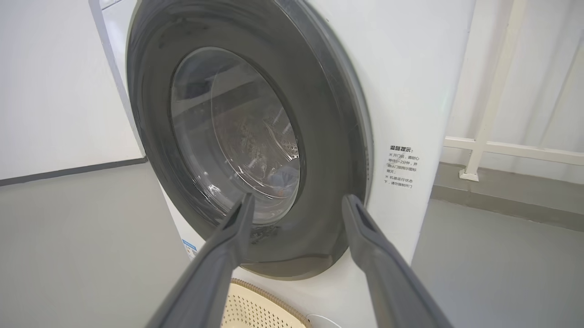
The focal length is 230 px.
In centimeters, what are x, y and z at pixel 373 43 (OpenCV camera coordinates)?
(7.3, -10.9, 19.8)

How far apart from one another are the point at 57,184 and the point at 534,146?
92.89 inches

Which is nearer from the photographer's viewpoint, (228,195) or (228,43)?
(228,43)

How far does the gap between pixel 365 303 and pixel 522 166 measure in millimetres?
997

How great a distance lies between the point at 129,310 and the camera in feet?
1.883

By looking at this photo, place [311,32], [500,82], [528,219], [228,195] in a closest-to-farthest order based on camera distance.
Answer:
[311,32], [228,195], [500,82], [528,219]

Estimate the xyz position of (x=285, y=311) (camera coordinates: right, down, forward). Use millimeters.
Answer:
(-12, 284, 428)

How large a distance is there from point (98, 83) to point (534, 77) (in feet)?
6.588

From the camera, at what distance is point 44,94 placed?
1176mm

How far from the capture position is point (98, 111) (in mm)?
1314

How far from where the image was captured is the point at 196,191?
45.5 cm

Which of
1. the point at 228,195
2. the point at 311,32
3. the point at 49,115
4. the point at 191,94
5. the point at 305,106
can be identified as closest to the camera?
the point at 311,32

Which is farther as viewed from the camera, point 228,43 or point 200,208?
point 200,208

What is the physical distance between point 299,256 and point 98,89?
159.7 centimetres

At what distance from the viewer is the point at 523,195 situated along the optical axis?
2.602ft

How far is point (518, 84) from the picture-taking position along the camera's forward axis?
711 mm

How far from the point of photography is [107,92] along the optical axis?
1290mm

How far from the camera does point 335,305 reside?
379 mm

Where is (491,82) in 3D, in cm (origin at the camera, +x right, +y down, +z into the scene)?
(64.4, -26.7, 69.4)

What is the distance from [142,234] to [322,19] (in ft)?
3.193

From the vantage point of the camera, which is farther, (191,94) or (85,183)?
(85,183)

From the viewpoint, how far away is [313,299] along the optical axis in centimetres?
40.5

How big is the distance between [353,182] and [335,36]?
144 mm
